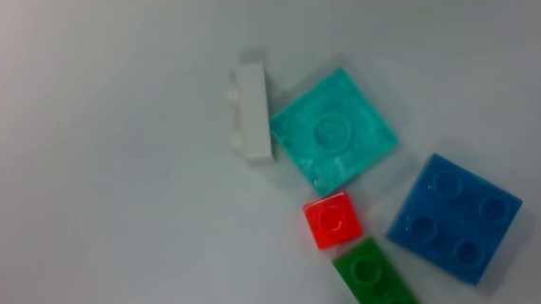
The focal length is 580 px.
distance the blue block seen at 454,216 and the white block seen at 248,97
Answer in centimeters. Roughly 7.7 cm
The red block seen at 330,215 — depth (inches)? Roughly 7.5 in
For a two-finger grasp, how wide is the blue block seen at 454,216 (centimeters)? Roughly 3.1 cm
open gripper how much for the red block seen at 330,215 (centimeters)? Roughly 1.5 cm
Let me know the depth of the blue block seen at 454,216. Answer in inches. Roughly 7.3 in
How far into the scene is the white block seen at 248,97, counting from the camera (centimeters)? Roughly 19.1 cm
